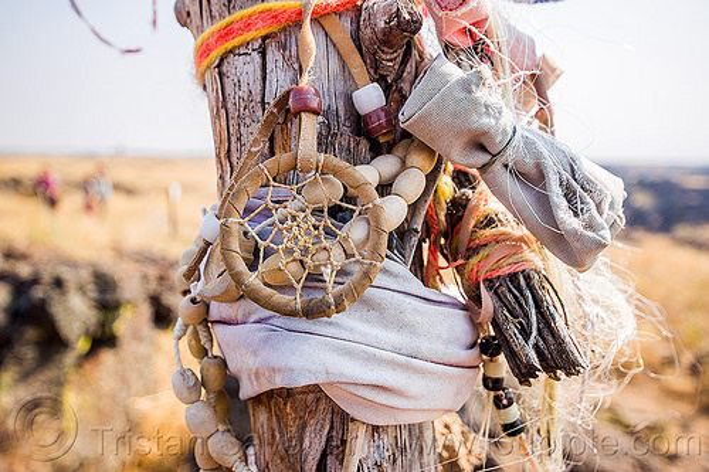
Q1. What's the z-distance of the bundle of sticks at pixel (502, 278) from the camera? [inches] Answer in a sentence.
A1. The camera is separated from the bundle of sticks at pixel (502, 278) by 10.4 inches.

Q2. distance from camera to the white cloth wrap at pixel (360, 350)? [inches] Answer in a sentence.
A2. The distance between the lens and the white cloth wrap at pixel (360, 350) is 9.4 inches.

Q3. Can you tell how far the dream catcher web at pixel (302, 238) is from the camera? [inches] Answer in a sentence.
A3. The distance from the camera to the dream catcher web at pixel (302, 238) comes out to 9.0 inches.

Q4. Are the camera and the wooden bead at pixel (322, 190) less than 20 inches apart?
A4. Yep.

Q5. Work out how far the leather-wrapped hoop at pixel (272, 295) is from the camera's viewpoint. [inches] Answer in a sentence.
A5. The depth of the leather-wrapped hoop at pixel (272, 295) is 8.9 inches.

